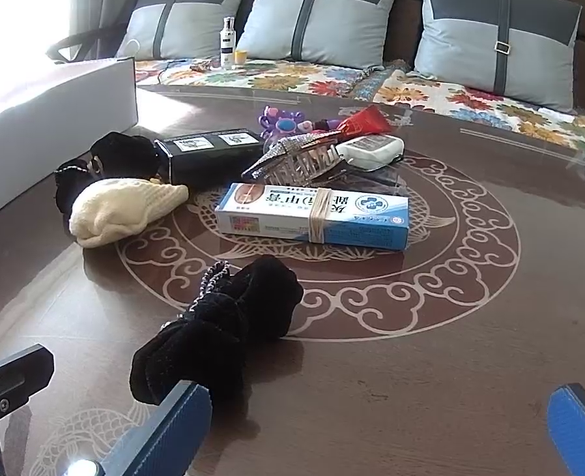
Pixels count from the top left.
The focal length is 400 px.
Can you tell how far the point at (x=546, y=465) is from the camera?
14 centimeters
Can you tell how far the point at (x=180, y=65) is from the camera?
134 centimeters
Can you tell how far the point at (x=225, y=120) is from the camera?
55 centimeters
